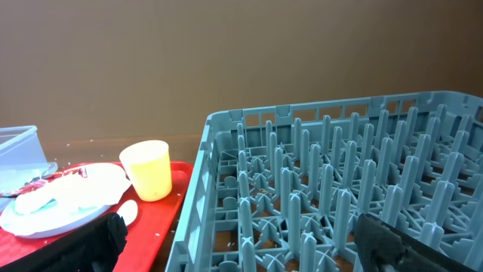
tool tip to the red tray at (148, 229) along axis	19.1 cm
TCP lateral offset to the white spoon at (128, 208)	left 17.4 cm
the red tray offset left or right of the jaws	left 13.2 cm
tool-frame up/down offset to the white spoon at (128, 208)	down 19.1 cm
